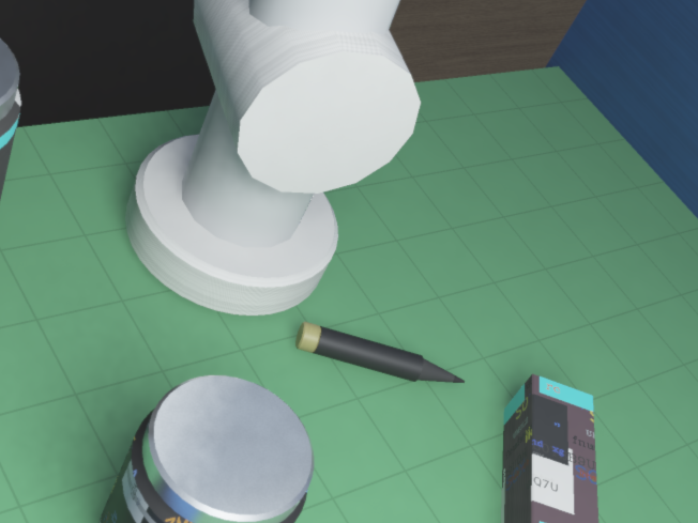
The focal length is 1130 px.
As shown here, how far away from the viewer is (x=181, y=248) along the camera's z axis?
2.197 feet

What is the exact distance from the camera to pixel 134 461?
0.504 metres

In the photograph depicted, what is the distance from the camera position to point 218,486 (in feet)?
1.604

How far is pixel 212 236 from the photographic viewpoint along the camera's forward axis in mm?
686

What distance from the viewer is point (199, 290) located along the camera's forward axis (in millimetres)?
679

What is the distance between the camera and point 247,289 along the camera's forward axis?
67.7 cm

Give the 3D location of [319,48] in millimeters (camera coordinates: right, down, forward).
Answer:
(-15, -107, 572)

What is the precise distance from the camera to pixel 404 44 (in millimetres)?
2437

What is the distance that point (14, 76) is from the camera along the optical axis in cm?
55.0

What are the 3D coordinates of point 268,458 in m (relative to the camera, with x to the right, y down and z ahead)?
(-0.036, 0.089, 0.509)

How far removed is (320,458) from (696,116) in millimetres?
490

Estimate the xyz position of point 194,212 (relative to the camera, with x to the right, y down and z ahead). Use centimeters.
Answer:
(-9.4, -3.0, 68.8)

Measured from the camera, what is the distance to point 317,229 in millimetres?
726

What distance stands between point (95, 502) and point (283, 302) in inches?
7.17

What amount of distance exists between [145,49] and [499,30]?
63.83 inches
